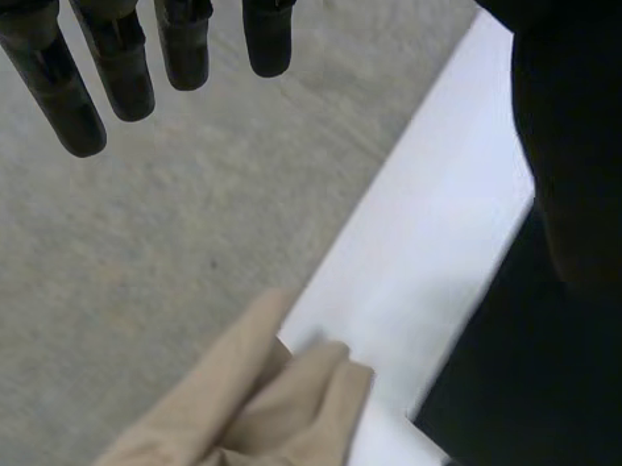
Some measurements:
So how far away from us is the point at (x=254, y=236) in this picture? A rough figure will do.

57 centimeters

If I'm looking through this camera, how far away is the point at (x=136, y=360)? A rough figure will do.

54 centimeters

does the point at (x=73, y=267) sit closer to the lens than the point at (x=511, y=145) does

no

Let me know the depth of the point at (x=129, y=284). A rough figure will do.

53 centimeters

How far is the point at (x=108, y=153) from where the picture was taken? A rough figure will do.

53 centimeters

